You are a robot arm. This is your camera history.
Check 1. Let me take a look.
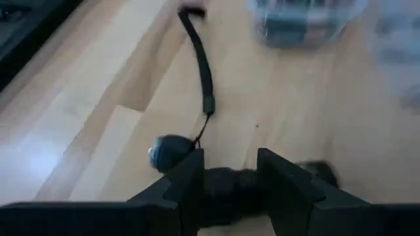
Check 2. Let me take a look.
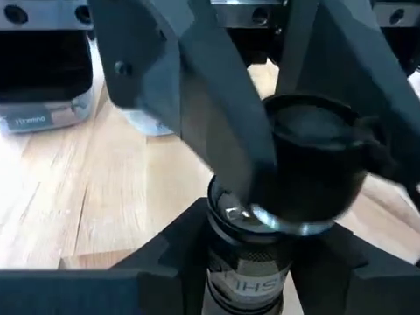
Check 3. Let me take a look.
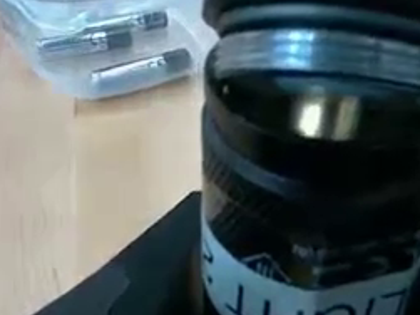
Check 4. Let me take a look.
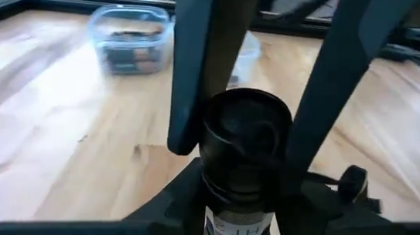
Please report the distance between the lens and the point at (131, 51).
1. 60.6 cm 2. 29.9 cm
2. 29.9 cm
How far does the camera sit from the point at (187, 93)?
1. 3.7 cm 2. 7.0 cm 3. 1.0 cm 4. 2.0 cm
2. 7.0 cm
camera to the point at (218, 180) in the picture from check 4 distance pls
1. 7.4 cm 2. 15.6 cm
1. 7.4 cm
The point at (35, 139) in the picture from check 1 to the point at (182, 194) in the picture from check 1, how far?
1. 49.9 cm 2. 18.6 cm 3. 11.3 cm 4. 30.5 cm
2. 18.6 cm
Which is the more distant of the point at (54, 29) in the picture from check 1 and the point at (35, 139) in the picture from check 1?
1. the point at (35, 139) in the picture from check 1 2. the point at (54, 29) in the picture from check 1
2. the point at (54, 29) in the picture from check 1
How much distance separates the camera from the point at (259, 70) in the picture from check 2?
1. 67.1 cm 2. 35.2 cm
2. 35.2 cm
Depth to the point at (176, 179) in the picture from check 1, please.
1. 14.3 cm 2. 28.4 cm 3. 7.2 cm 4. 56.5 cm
3. 7.2 cm
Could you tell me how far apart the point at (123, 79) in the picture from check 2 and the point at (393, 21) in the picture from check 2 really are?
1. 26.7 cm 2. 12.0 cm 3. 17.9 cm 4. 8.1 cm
2. 12.0 cm
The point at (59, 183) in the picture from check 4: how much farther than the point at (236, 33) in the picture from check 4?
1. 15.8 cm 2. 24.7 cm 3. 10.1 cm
3. 10.1 cm
